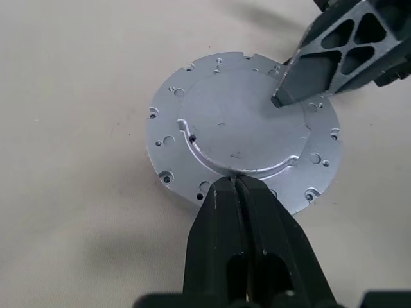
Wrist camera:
<question>The lid at pixel <241, 125> — depth in millimetres? Leave out the unit.</question>
<answer>113</answer>
<question>If you stretched a string from the surface at <259, 42> straight to the lid at pixel <241, 125>, how long would it be in millimetres? Leave out the unit.</question>
<answer>107</answer>
<question>Depth reading at the surface at <182, 98> in millimetres? Leave out the unit.</question>
<answer>124</answer>
<question>please estimate depth for the surface at <259, 42>
I need it in millimetres. Leave out the unit.</question>
<answer>190</answer>
<question>Give me the range from the camera to the surface at <193, 243>. I need it in millimetres. Leave out the unit.</question>
<answer>65</answer>
<question>distance from camera to the surface at <107, 234> in millimetres? Leave out the unit.</question>
<answer>111</answer>
<question>Give the depth of the surface at <180, 123> relative to the camera. I need it in millimetres. Leave out the unit.</question>
<answer>115</answer>
